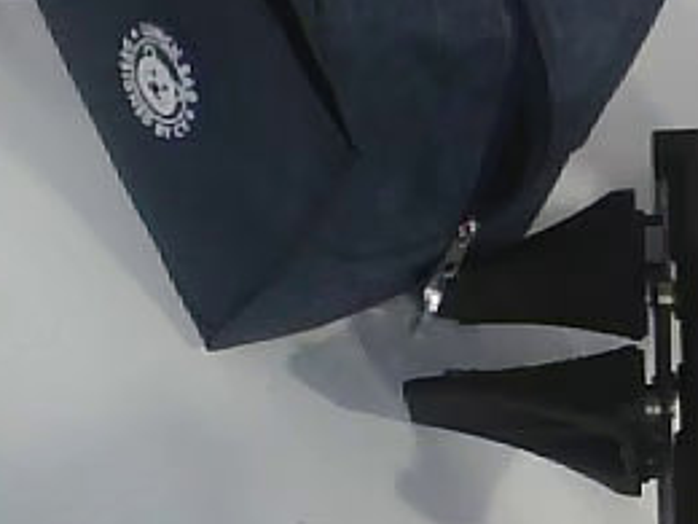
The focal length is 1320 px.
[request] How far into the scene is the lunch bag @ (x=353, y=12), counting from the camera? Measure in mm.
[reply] Close to 297 mm.
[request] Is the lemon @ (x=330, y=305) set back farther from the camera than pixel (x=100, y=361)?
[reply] The camera can't see the lemon from here.
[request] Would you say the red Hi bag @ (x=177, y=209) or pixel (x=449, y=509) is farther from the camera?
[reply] This photo doesn't show any red Hi bag.
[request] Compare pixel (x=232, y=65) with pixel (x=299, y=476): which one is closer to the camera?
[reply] Pixel (x=232, y=65) is in front.
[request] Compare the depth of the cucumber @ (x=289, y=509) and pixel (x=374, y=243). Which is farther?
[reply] I don't see the cucumber anywhere in the frame.
